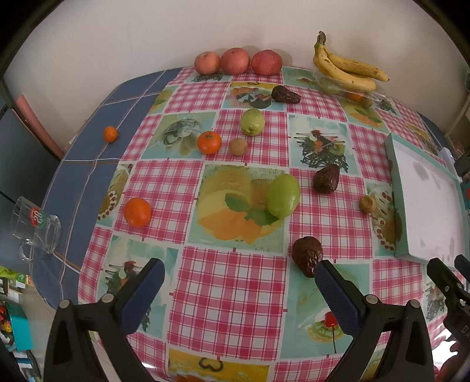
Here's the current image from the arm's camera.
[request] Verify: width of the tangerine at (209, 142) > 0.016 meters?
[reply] Yes
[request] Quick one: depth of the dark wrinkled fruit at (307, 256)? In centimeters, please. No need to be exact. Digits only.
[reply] 17
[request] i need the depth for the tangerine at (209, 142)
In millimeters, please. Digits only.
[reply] 239
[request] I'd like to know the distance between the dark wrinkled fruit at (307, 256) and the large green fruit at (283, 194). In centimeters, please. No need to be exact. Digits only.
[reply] 7
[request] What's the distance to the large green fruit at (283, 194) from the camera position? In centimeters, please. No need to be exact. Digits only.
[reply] 19
